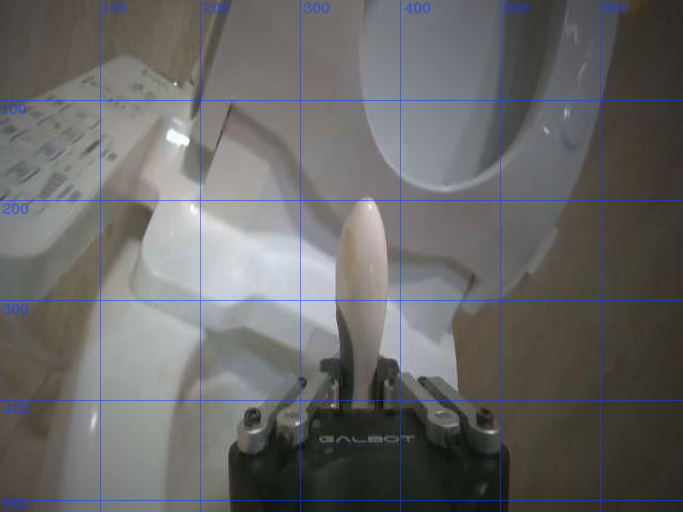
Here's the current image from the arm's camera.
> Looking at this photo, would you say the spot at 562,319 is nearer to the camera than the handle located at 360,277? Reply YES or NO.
NO
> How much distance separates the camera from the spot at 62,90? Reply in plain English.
Along the camera's viewing axis, the spot at 62,90 is 272 millimeters out.
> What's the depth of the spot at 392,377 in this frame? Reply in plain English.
The distance from the camera to the spot at 392,377 is 164 millimeters.
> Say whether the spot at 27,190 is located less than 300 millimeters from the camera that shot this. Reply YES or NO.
YES
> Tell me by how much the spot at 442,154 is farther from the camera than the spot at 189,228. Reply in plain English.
The depth gap between the spot at 189,228 and the farther spot at 442,154 is 88 millimeters.
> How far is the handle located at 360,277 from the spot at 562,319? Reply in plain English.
The spot at 562,319 lies at a distance from the handle located at 360,277 of about 668 millimeters.
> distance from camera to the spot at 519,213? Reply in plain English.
Along the camera's viewing axis, the spot at 519,213 is 380 millimeters out.
